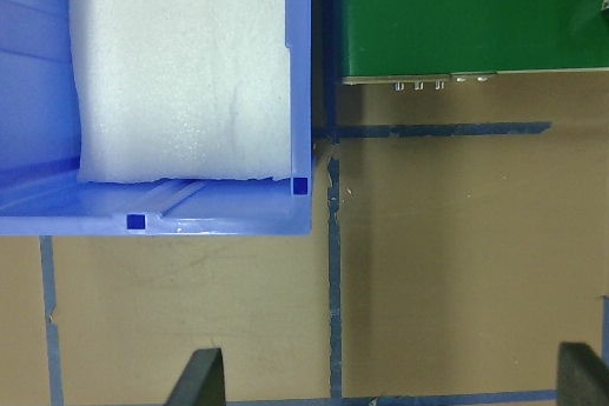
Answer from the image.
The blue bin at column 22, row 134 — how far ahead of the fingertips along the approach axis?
0.200 m
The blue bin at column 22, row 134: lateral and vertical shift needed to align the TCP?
0.222 m left and 0.054 m up
